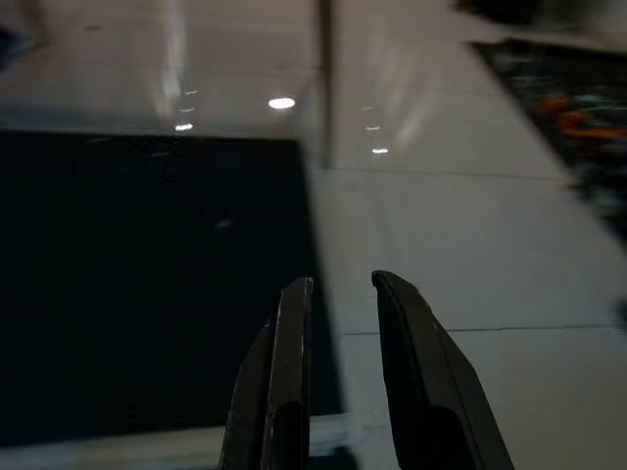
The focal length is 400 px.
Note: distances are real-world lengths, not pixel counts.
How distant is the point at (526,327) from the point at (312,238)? About 54.7 cm apart.
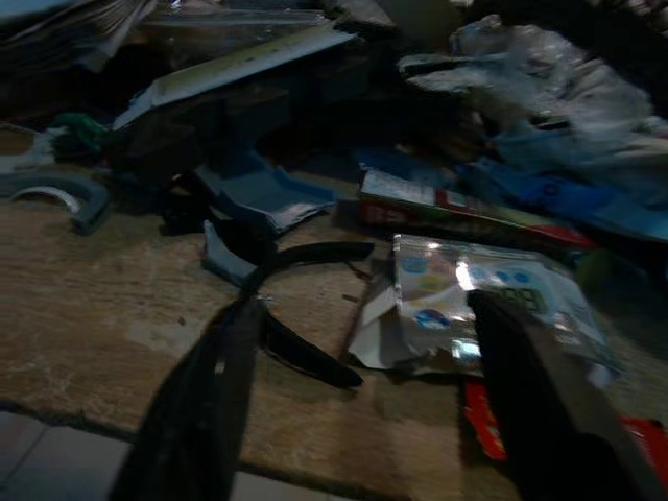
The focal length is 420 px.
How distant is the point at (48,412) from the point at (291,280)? About 9.4 cm apart.
